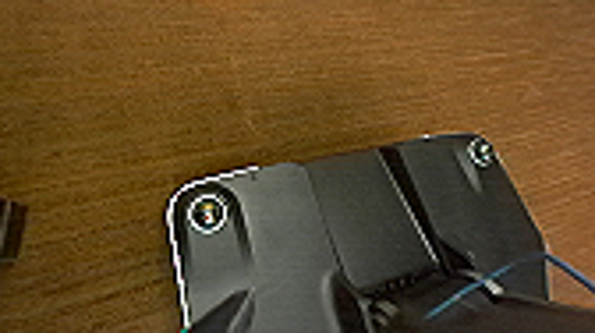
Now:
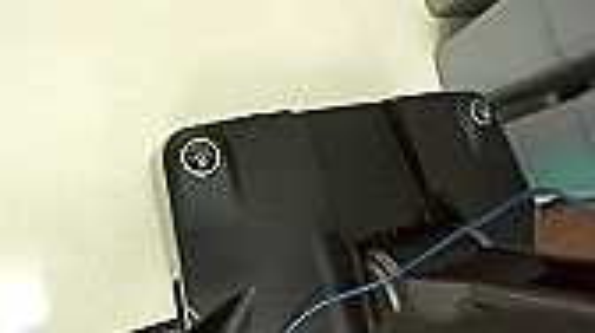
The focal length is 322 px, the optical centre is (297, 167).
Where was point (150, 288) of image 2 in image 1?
out of view
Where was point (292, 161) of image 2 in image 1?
[297, 213]
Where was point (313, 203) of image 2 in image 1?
[320, 255]
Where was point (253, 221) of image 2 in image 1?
[260, 277]
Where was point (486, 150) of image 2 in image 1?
[489, 191]
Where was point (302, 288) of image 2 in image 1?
out of view
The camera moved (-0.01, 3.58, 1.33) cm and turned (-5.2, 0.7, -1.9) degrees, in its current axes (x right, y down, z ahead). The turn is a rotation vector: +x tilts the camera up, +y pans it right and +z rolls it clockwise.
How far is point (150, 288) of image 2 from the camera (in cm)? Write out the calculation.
In image 1: out of view, so can't triangulate
Depth by eye ≈ 66.3 cm
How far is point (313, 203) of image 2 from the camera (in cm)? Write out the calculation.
In image 1: (320, 255)
Lens distortion: small
Corrected for the turn = (320, 255) rotated by (5.2, -0.7, 1.9) degrees = (313, 225)
Parallax in y = 225 − 203 = 22 px
Pixels from centre = 225 − 167 = 58 px
Depth = (focal length × move down − pixels from centre × move ahead) / parallax = (322 × 3.58 − 58 × 1.33) / 22 = (1152.76 − 77.14) / 22 = 1075.62 / 22 = 48.9 cm
